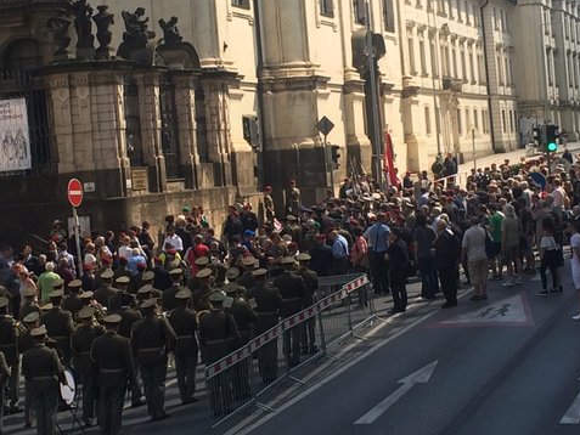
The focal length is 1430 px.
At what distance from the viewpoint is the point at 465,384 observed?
60.4 feet

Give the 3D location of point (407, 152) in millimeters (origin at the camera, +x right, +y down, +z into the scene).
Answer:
(5249, -2898, 63657)

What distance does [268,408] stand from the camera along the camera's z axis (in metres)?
18.0

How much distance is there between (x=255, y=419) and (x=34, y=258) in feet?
38.5

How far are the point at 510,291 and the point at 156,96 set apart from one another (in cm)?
1098

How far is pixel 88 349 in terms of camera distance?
17.9 metres

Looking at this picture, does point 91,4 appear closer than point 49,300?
No

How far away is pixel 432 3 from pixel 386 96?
18.9 m

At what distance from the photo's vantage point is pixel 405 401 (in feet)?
57.9

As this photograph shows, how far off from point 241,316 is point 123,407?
203 centimetres

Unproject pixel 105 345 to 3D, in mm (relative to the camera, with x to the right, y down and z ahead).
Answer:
(-2218, 1539, 17135)

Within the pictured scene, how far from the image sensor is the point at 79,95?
31.7 meters

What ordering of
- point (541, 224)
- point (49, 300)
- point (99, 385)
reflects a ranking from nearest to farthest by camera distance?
point (99, 385) < point (49, 300) < point (541, 224)

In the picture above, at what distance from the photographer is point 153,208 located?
33.2m

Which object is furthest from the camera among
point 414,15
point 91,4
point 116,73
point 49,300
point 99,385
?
point 414,15

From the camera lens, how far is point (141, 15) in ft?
124

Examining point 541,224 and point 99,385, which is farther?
point 541,224

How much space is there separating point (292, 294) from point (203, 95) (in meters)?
17.5

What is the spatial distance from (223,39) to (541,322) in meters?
22.9

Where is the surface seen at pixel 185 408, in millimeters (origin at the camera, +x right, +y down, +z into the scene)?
(-1384, 2532, 18919)

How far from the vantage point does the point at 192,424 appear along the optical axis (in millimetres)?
17626

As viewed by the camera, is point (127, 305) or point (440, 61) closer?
point (127, 305)

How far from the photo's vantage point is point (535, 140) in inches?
2007
